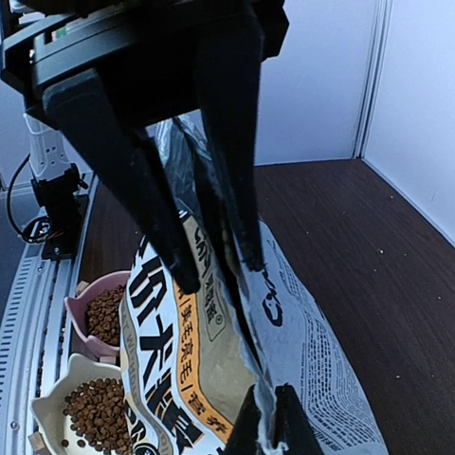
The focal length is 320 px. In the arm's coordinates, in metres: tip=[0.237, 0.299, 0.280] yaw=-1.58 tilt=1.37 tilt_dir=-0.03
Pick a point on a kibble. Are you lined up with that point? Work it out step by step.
Kibble: at (103, 308)
Spot straight below the gripper: below the picture
Error right in the picture ≈ -0.194 m
Error up in the picture ≈ 0.194 m
Picture right, in the arm's axes = (cos(yaw), sin(yaw)) = (cos(-1.58), sin(-1.58)) = (-0.009, -1.000)
Picture up, in the arm's axes = (-sin(yaw), cos(yaw)) = (1.000, -0.009)
Move = error right × picture right + error up × picture up = -0.194 × (-0.009, -1.000) + 0.194 × (1.000, -0.009) = (0.196, 0.192) m
New position = tip + move = (0.237, 0.299) + (0.196, 0.192) = (0.433, 0.491) m
Length of the move = √(0.196² + 0.192²) = 0.274 m
Lined up (within 0.02 m)? 0.274 ≥ 0.02, so no
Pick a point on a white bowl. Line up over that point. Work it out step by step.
White bowl: at (55, 424)
Spot straight below the gripper: below the picture
Error right in the picture ≈ -0.211 m
Error up in the picture ≈ 0.036 m
Picture right, in the arm's axes = (cos(yaw), sin(yaw)) = (cos(-1.58), sin(-1.58)) = (-0.009, -1.000)
Picture up, in the arm's axes = (-sin(yaw), cos(yaw)) = (1.000, -0.009)
Move = error right × picture right + error up × picture up = -0.211 × (-0.009, -1.000) + 0.036 × (1.000, -0.009) = (0.038, 0.211) m
New position = tip + move = (0.237, 0.299) + (0.038, 0.211) = (0.275, 0.510) m
Length of the move = √(0.038² + 0.211²) = 0.214 m
Lined up already (within 0.02 m)? 0.214 ≥ 0.02, so no
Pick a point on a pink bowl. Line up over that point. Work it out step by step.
Pink bowl: at (76, 305)
Spot straight below the gripper: below the picture
Error right in the picture ≈ -0.227 m
Error up in the picture ≈ 0.183 m
Picture right, in the arm's axes = (cos(yaw), sin(yaw)) = (cos(-1.58), sin(-1.58)) = (-0.009, -1.000)
Picture up, in the arm's axes = (-sin(yaw), cos(yaw)) = (1.000, -0.009)
Move = error right × picture right + error up × picture up = -0.227 × (-0.009, -1.000) + 0.183 × (1.000, -0.009) = (0.185, 0.225) m
New position = tip + move = (0.237, 0.299) + (0.185, 0.225) = (0.422, 0.524) m
Length of the move = √(0.185² + 0.225²) = 0.291 m
Lined up already (within 0.02 m)? 0.291 ≥ 0.02, so no
